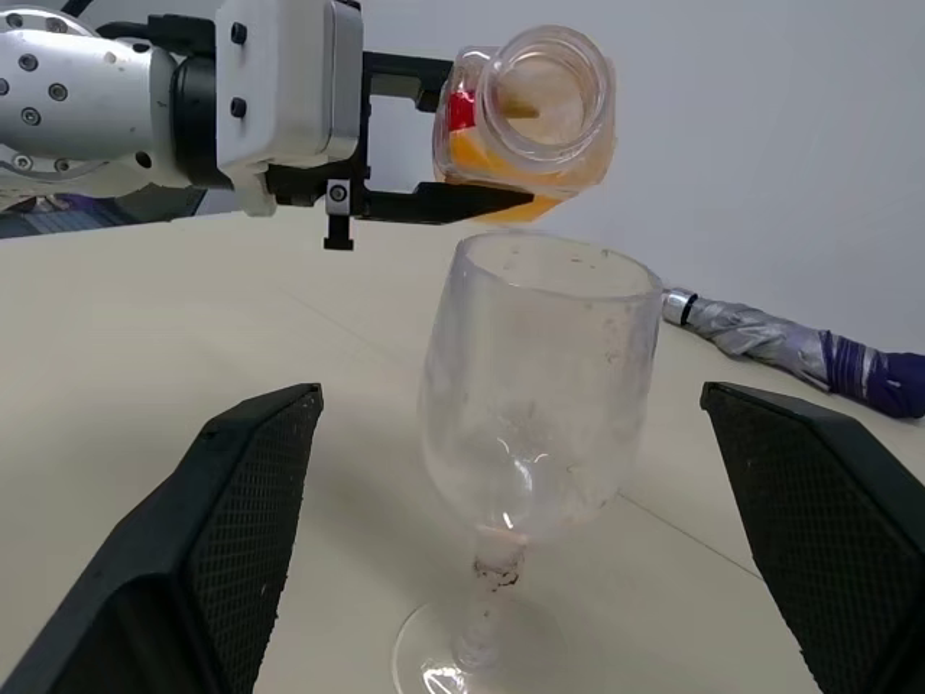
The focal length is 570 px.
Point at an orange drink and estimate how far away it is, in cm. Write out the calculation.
Location: (497, 162)
Edge pixels: (434, 123), (614, 123)
Size in the image = 614 − 434 = 180 px
True size ≈ 5.8 cm
Depth = focal length × true size ÷ size in the image = 570 × 5.8 ÷ 180 = 18.4 cm
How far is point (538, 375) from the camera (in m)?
0.149
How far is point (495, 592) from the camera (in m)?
0.206
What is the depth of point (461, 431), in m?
0.164
